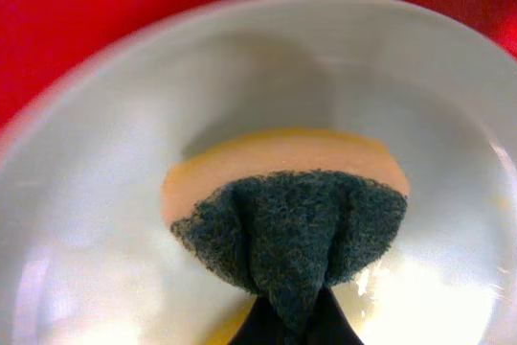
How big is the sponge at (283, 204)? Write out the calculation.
Actual span ≈ 5.5 cm
Edges: (215, 273), (353, 136)
Span in the image = √((353 - 215)² + (273 - 136)²) = 194 px
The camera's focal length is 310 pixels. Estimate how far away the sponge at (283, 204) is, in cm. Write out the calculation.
Distance = focal length · actual span / span in the image = 310 · 5.5 / 194 = 8.8 cm
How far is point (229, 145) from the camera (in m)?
0.087
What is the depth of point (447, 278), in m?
0.112
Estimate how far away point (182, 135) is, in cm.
8.5
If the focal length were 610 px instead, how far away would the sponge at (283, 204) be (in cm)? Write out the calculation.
Distance = focal length · actual span / span in the image = 610 · 5.5 / 194 = 17.3 cm
